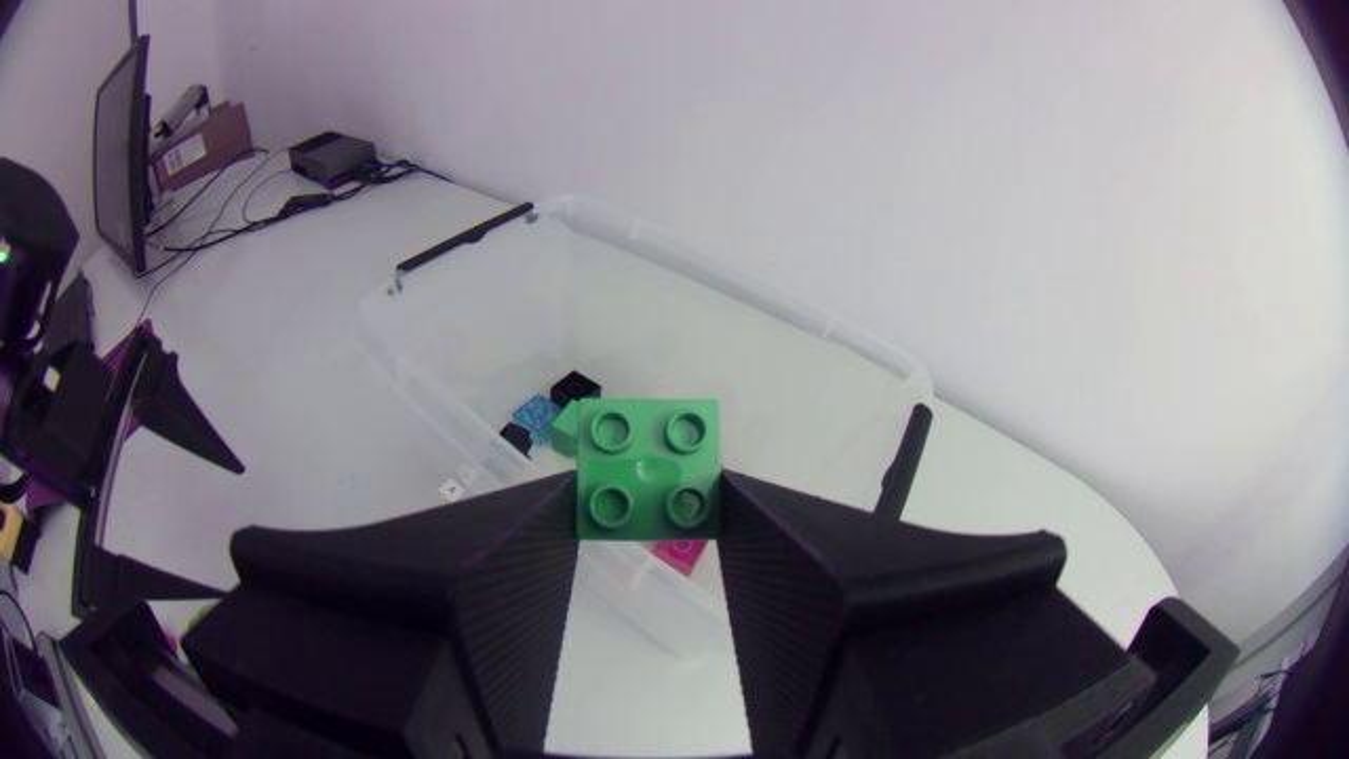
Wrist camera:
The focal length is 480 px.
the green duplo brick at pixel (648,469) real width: 30 millimeters
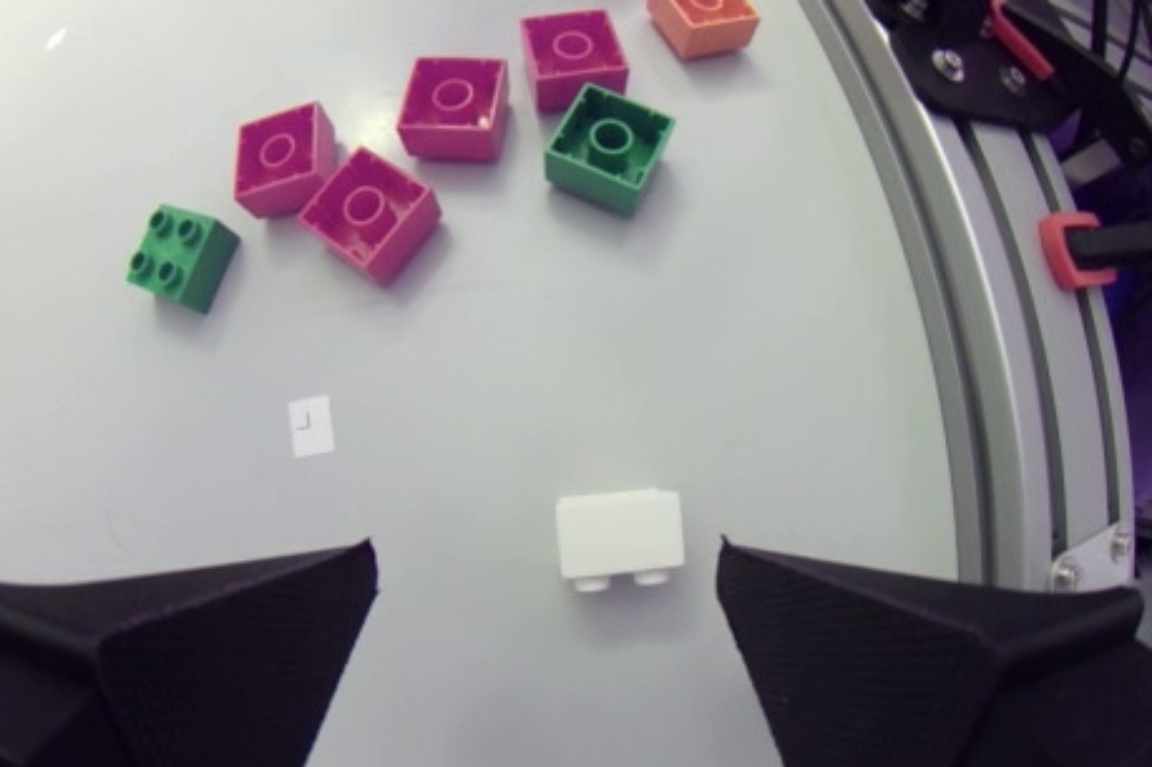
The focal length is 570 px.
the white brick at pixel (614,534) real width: 21 millimeters
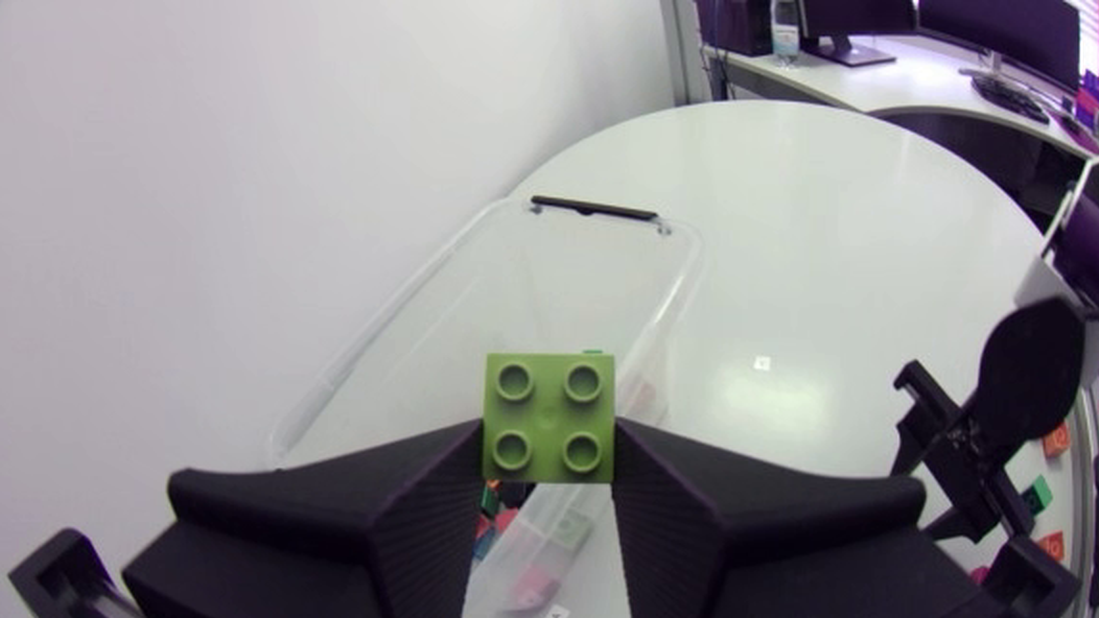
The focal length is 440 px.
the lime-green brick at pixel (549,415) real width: 31 millimeters
